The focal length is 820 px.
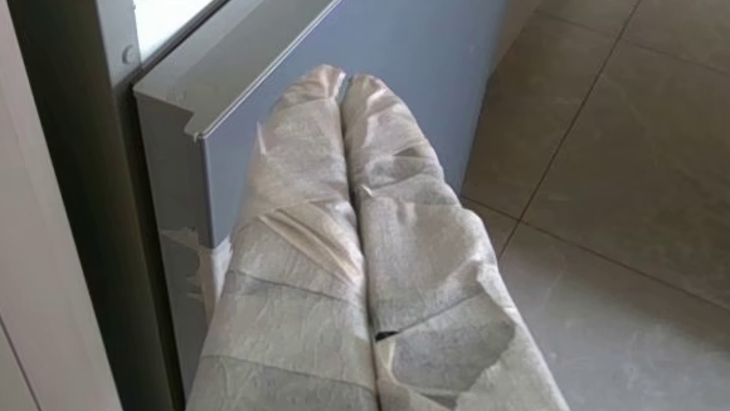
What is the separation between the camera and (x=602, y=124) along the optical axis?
1.659m

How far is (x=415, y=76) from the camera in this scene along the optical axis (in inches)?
30.74

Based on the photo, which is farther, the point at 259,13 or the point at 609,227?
the point at 609,227

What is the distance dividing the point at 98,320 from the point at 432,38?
39.0 centimetres

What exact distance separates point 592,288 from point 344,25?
96.6 centimetres

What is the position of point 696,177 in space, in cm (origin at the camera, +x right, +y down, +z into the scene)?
(59.5, -5.7, 159.3)

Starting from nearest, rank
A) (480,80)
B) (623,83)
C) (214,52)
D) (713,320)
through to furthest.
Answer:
(214,52), (480,80), (713,320), (623,83)

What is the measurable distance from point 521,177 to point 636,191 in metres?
0.203

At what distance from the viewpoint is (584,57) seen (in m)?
1.784

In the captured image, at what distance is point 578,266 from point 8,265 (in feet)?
3.680

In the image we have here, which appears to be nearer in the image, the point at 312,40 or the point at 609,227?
the point at 312,40

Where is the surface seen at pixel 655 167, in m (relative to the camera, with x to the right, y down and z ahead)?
(0.524, -0.076, 1.597)

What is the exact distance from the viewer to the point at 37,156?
0.447 metres

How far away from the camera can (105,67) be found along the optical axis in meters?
0.438

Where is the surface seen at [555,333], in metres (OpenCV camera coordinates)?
(0.287, 0.194, 1.348)

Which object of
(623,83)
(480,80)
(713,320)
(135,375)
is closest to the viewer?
(135,375)

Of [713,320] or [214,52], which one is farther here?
[713,320]

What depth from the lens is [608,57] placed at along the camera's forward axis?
1.791 m

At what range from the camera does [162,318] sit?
635 millimetres

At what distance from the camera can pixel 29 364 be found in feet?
1.749

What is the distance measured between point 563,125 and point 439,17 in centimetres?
93.1

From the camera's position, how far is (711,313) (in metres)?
1.403

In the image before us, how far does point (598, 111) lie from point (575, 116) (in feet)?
0.159
